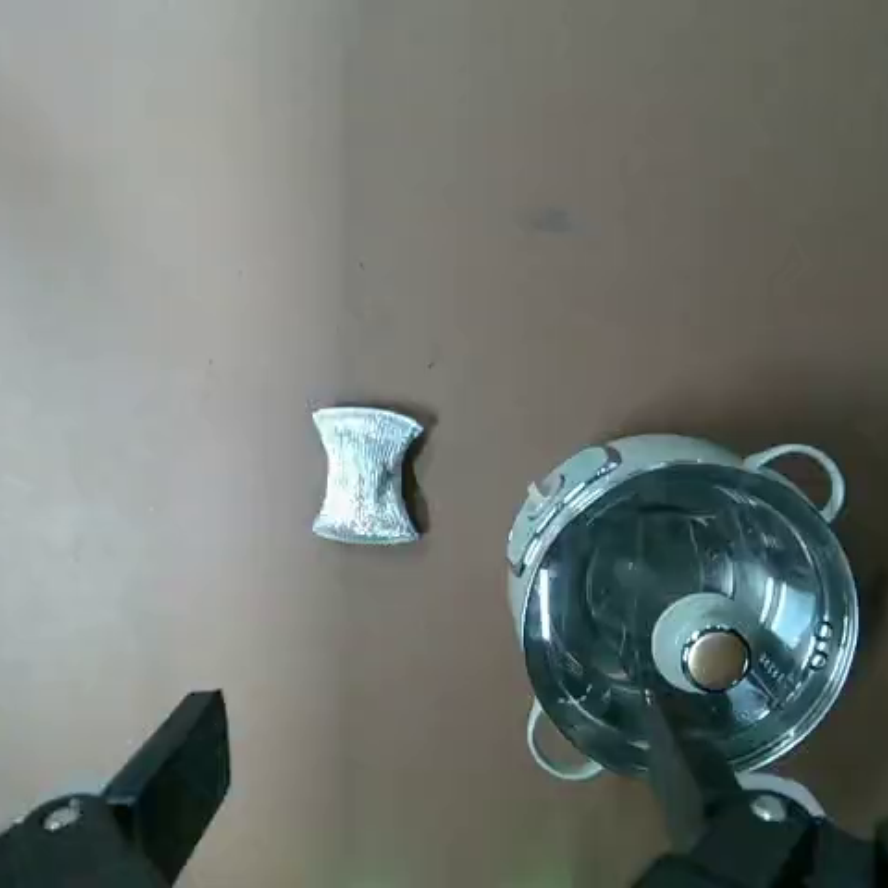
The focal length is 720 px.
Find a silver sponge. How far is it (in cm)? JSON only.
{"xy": [365, 439], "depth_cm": 60.9}
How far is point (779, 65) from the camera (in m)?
0.586
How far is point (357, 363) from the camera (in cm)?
61.9
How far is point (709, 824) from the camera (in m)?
0.099
